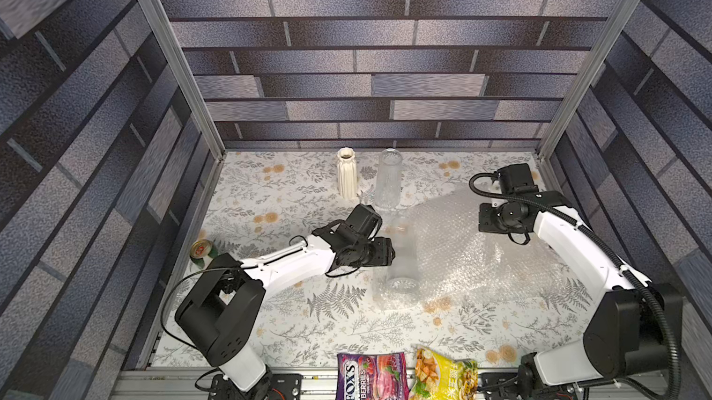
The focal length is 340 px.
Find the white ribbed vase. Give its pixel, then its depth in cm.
(346, 156), 98.7 cm
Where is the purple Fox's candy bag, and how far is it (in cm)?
(368, 385), 74.0 cm
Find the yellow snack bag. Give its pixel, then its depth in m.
(448, 385), 0.725 m
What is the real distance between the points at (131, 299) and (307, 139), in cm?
70.3
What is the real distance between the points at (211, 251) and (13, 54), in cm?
52.5
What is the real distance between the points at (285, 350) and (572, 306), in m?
0.738
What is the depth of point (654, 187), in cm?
79.1
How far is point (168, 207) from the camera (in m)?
0.962
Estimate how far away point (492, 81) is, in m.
1.068
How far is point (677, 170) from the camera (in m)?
0.735
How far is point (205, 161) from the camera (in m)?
1.206
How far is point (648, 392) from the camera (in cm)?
43.6
